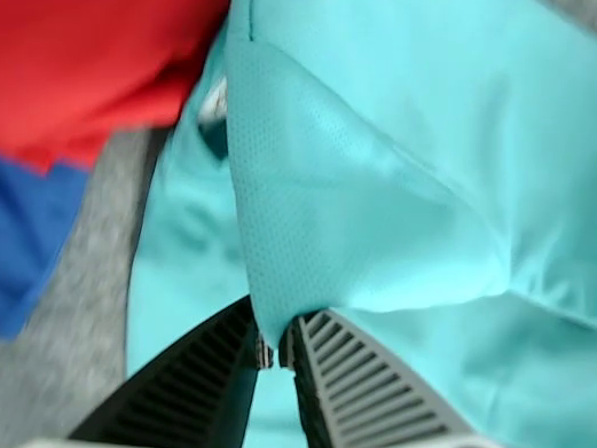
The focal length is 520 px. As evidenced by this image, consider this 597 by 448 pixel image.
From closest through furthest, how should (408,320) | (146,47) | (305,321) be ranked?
(305,321)
(146,47)
(408,320)

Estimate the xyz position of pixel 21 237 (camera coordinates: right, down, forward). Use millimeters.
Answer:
(-110, 5, 206)

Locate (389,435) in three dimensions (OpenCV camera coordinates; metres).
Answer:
(0.014, 0.033, 0.083)

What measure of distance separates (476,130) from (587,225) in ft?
0.199

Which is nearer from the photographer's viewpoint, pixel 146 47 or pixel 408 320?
pixel 146 47

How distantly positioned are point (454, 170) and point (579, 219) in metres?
0.057

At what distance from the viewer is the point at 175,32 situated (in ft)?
0.541

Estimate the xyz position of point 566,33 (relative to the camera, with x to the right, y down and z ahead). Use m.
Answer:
(0.092, -0.065, 0.180)

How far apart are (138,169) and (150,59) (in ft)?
0.170

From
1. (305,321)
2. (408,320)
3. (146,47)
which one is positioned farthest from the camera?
(408,320)

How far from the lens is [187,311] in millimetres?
218

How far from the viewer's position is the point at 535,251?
203 millimetres

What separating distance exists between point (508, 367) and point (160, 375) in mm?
179

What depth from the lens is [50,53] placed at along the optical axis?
153 millimetres

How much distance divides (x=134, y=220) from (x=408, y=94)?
0.117 m

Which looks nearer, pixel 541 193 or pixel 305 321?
pixel 305 321

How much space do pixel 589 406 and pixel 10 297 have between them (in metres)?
0.252

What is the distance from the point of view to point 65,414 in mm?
238

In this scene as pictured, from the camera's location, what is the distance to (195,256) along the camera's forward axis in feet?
0.680

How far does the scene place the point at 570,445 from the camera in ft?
0.793

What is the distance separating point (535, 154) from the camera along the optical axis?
0.190 m

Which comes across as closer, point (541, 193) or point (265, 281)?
point (265, 281)

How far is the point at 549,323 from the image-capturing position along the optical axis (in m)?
0.221
